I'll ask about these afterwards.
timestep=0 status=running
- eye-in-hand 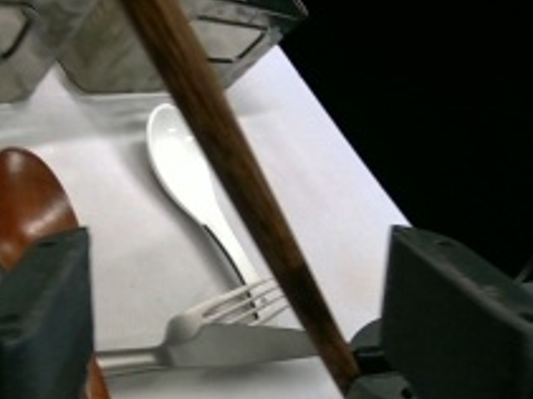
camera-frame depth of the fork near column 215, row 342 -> ~234 millimetres.
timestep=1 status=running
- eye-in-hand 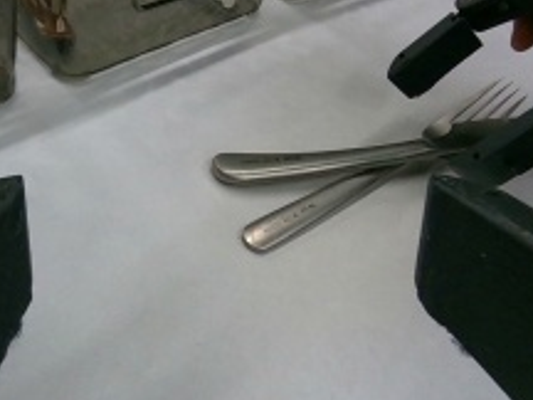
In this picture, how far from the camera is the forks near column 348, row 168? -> ~255 millimetres.
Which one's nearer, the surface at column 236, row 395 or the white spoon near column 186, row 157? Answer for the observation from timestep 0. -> The surface at column 236, row 395.
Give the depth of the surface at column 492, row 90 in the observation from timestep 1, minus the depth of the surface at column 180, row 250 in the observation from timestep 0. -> 90 millimetres.
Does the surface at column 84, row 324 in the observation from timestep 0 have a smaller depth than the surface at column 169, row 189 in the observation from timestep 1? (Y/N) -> Y.
